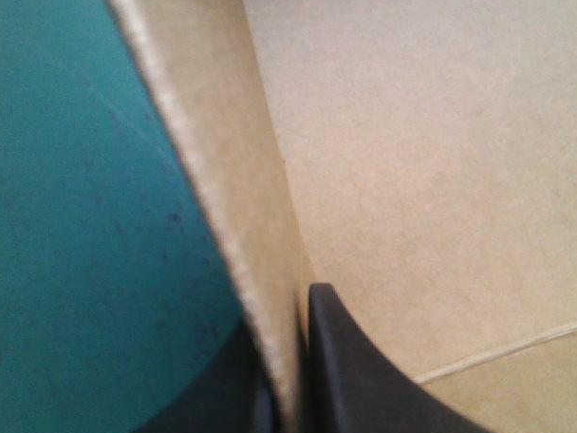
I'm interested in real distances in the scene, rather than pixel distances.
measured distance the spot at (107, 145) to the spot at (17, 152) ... 4.4 centimetres
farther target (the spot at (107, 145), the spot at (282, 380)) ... The spot at (107, 145)
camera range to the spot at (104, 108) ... 23.0 centimetres
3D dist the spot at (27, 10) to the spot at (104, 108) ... 6.2 centimetres
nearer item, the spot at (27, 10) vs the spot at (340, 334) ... The spot at (340, 334)
